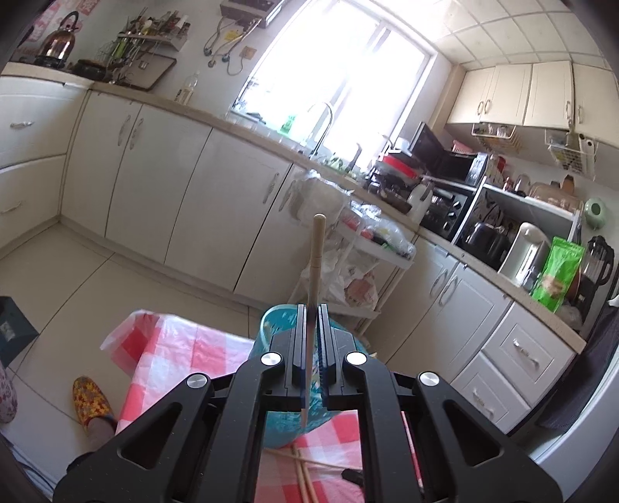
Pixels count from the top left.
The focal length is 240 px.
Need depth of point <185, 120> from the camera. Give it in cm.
76.5
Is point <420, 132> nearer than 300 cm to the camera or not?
Yes.
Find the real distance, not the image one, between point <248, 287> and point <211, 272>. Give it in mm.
192
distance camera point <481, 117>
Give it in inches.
42.5
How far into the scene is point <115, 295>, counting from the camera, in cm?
73.1
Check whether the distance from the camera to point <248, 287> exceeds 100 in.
No.
